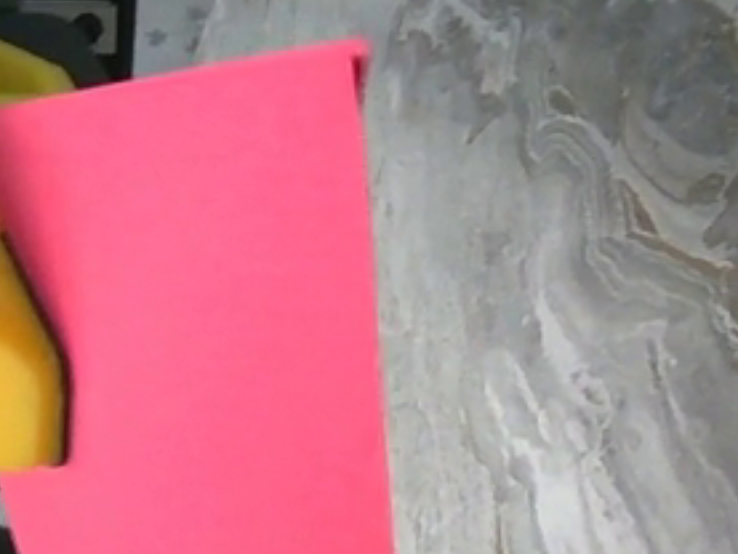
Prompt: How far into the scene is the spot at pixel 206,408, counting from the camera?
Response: 0.090 meters

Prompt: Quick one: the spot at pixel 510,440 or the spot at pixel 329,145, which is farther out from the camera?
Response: The spot at pixel 510,440

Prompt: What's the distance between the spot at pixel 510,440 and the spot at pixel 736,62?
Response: 0.094 meters

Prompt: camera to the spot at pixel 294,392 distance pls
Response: 0.080 meters

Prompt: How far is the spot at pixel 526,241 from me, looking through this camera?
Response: 0.263 meters

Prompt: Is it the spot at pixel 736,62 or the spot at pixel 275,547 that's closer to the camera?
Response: The spot at pixel 275,547

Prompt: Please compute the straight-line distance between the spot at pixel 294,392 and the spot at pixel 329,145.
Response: 0.020 meters

